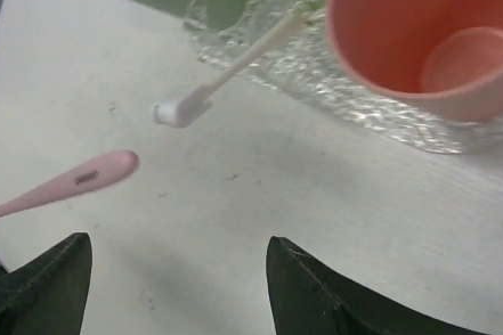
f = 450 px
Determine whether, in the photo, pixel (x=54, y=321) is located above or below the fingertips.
Below
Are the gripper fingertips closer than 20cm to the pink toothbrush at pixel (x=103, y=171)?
Yes
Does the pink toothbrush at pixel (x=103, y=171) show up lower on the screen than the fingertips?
No
